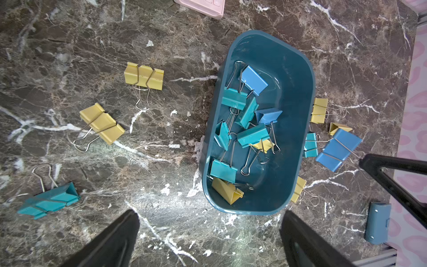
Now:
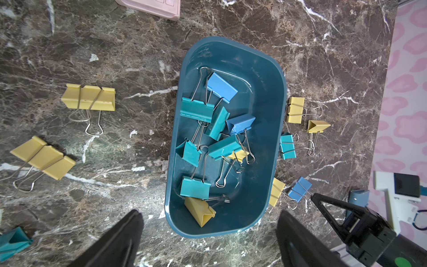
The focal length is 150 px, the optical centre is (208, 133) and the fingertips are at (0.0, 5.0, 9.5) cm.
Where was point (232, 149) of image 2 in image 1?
[260, 136]
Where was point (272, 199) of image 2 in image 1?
[294, 195]
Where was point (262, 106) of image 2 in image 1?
[290, 101]
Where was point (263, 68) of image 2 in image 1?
[294, 65]
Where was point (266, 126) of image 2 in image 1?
[292, 121]
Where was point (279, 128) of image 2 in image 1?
[306, 123]
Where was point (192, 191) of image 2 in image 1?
[220, 173]
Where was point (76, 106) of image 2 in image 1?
[135, 81]
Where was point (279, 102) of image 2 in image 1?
[307, 97]
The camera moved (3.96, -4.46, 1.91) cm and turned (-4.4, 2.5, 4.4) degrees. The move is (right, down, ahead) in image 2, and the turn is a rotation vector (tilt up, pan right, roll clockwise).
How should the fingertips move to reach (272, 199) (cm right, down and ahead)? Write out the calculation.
Same point in image 1: (294, 195)
Lens distortion: small
Without the rotation = (294, 195) rotated by (4.4, -2.5, -4.4) degrees = (287, 175)
Disparity in y = 175 - 199 = -24 px
Pixels from centre = 175 - 133 = 42 px
Depth = (focal length × move down - pixels from centre × move ahead) / disparity = (150 × (-4.46) - 42 × 1.91) / (-24) = (-669 - 80.22) / (-24) = -749.22 / (-24) = 31.2 cm
Right of the camera ≈ 13.3 cm
Down from the camera ≈ 12.9 cm
From the fingertips = (right, down, depth) - fingertips = (13.3, 12.9, 31.2) - (0.0, 5.0, 9.5) = (13.3, 7.9, 21.7) cm
Would the fingertips close on that exact spot? no
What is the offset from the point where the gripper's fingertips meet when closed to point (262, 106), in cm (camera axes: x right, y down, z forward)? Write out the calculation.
Same point in image 1: (290, 101)
Lens distortion: small
Without the rotation = (290, 101) rotated by (4.4, -2.5, -4.4) degrees = (280, 84)
Disparity in y = 84 - 106 = -22 px
Pixels from centre = 84 - 133 = -49 px
Depth = (focal length × move down - pixels from centre × move ahead) / disparity = (150 × (-4.46) - (-49) × 1.91) / (-22) = (-669 - (-93.59)) / (-22) = -575.41 / (-22) = 26.2 cm
Right of the camera ≈ 9.5 cm
Down from the camera ≈ -4.3 cm
From the fingertips = (right, down, depth) - fingertips = (9.5, -4.3, 26.2) - (0.0, 5.0, 9.5) = (9.5, -9.3, 16.7) cm
Would the fingertips close on that exact spot? no
